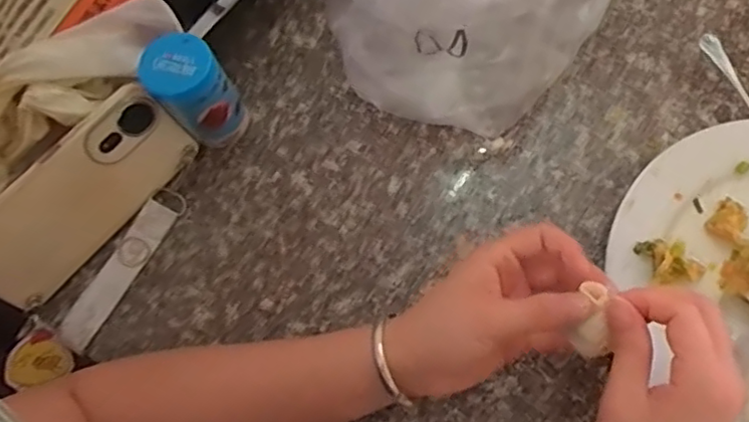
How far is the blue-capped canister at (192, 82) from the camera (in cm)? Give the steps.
Edge pixels: (154, 39), (231, 141)
Actual size ≈ 9.5 cm
Size in the image = √((231 − 154)² + (141 − 39)²) = 128 px
Focal length ≈ 630 px
Depth = focal length × actual size ÷ size in the image = 630 × 9.5 ÷ 128 = 46.8 cm
